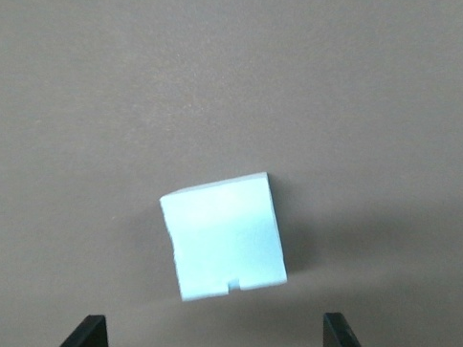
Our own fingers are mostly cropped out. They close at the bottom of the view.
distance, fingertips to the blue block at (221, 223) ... 0.059 meters.
